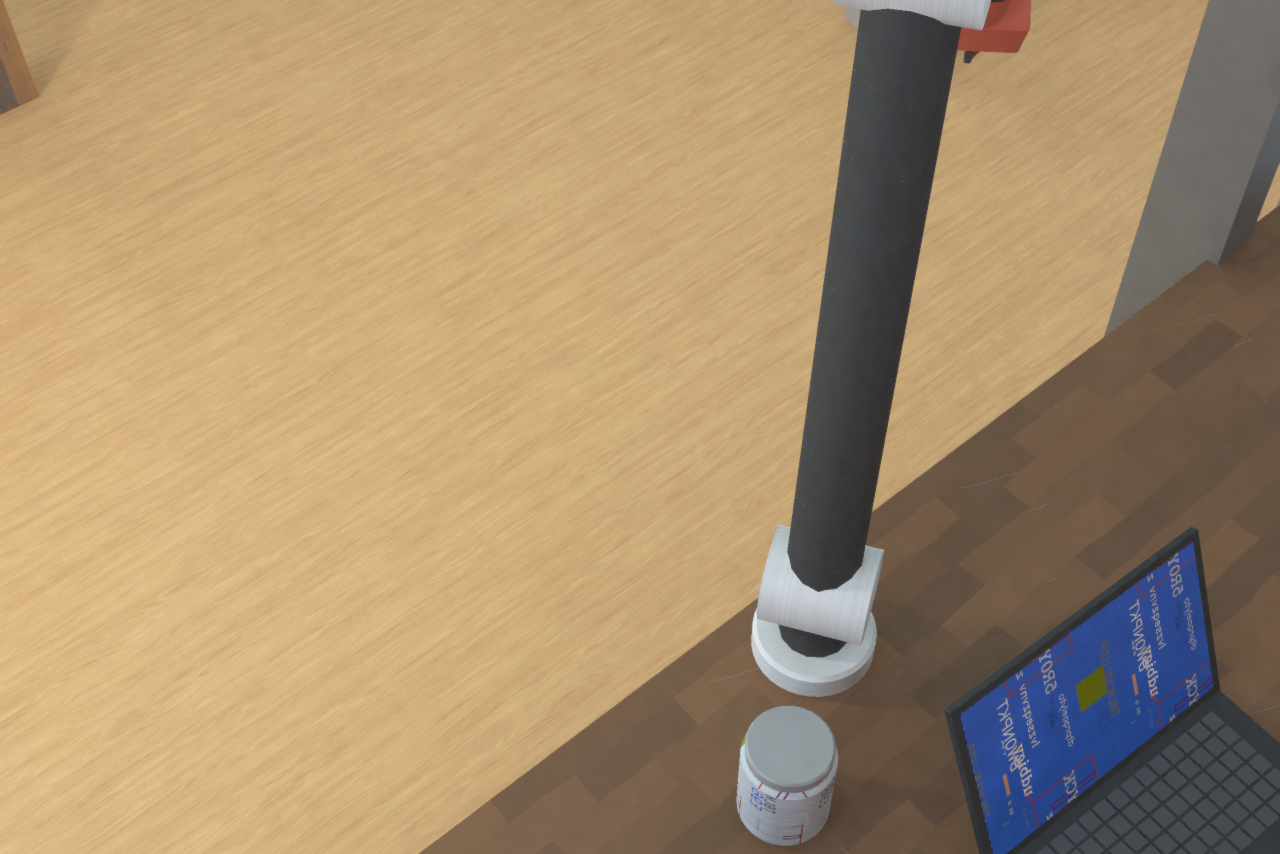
The depth at the jar @ <786, 775> is 4.6 feet.
The spot at pixel <817, 621> appears at a camera distance of 4.9 feet.
Of the spot at pixel <35, 659> and the spot at pixel <850, 468>, the camera is farther from the spot at pixel <35, 659>.
Of the spot at pixel <381, 622> and the spot at pixel <857, 623>, the lower depth value goes to the spot at pixel <857, 623>.
